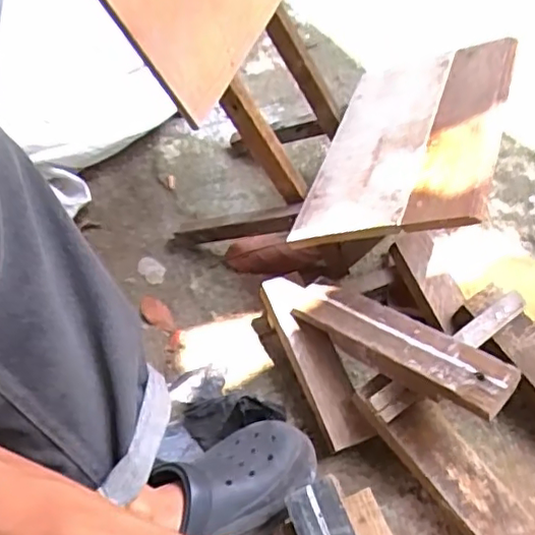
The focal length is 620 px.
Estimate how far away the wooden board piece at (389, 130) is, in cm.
76.8
